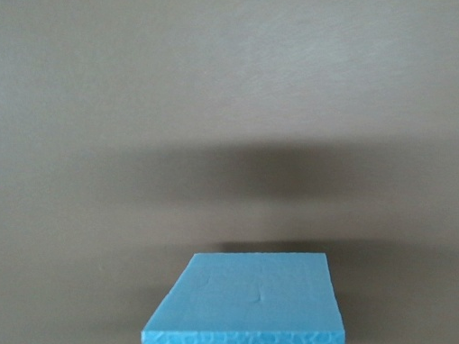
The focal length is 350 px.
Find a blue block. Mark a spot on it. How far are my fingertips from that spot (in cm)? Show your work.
Where the fingertips would meet: pixel (257, 336), depth: about 16.4 cm
Blue block: pixel (243, 339), depth: about 10.0 cm
Ahead = object depth - fingertip depth = 10.0 - 16.4 = -6.4 cm
Right of the fingertips: about 0.0 cm
Down from the fingertips: about -2.3 cm
Distance = sqrt(ahead^2 + right^2 + down^2) = sqrt((-6.4)^2 + 0.0^2 + (-2.3)^2) = 6.8 cm
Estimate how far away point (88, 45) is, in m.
0.16
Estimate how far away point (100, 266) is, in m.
0.19
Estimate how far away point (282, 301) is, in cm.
11.6
